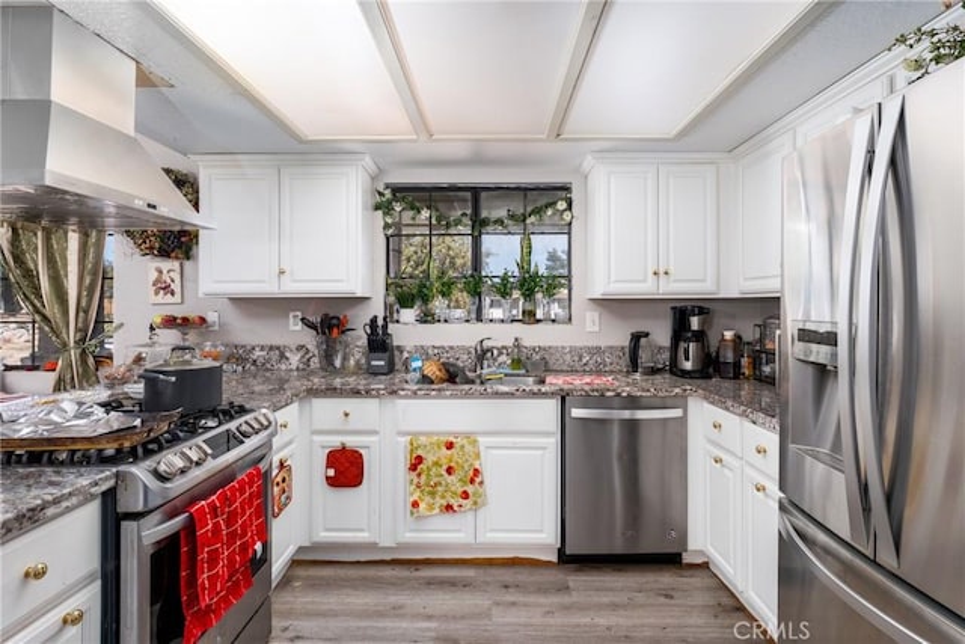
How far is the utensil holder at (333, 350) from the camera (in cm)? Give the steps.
Endpoints: (329, 335), (329, 371)
True size ≈ 22.6 cm
Size in the image = 371 - 335 = 36 px
Focal length ≈ 480 px
Distance from the camera = focal length × true size / size in the image = 480 × 22.6 / 36 = 301.3 cm
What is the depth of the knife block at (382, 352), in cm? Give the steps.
Endpoints: (380, 335), (380, 375)
True size ≈ 24.1 cm
Size in the image = 375 - 335 = 40 px
Distance from the camera = focal length × true size / size in the image = 480 × 24.1 / 40 = 289.2 cm
